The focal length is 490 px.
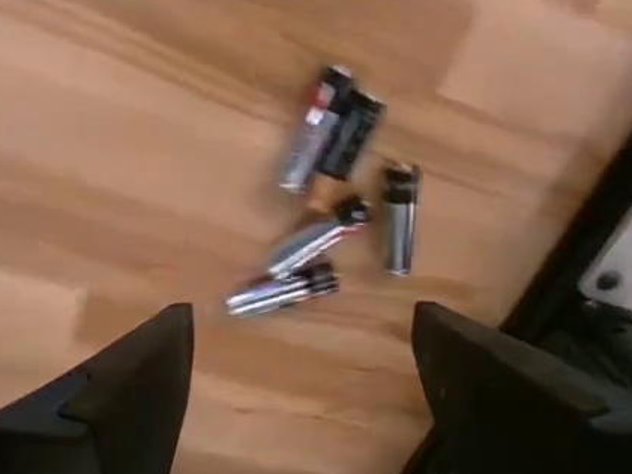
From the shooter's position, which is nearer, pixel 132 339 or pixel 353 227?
pixel 132 339

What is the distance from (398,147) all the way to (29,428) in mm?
178

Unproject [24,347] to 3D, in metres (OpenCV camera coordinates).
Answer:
(-0.139, 0.053, 0.219)

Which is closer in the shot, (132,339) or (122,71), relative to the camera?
(132,339)

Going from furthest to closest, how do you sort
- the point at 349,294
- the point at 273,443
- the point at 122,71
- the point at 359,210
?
the point at 273,443 > the point at 349,294 > the point at 359,210 > the point at 122,71

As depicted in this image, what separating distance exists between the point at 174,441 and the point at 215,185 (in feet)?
0.415

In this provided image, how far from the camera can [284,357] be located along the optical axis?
0.807 feet

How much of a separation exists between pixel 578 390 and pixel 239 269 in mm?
165

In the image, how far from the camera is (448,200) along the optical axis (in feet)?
0.726

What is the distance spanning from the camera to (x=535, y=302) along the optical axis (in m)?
0.247

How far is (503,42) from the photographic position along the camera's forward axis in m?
0.195

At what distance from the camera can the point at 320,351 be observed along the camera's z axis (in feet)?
0.812

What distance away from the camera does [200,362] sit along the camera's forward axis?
239 millimetres

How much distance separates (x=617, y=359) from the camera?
0.690 feet

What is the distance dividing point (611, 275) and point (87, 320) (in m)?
0.235

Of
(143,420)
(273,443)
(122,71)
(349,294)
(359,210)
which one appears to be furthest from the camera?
(273,443)

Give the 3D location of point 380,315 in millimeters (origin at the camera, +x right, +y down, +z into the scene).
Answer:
(31, 39, 244)

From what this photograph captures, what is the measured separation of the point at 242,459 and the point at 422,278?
0.145 meters

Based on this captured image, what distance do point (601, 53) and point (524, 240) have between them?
8.3 centimetres

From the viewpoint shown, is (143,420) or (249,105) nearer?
(143,420)

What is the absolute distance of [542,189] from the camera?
8.91 inches

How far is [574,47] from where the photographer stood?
0.200 meters

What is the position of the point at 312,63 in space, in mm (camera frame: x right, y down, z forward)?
(-2, -65, 186)
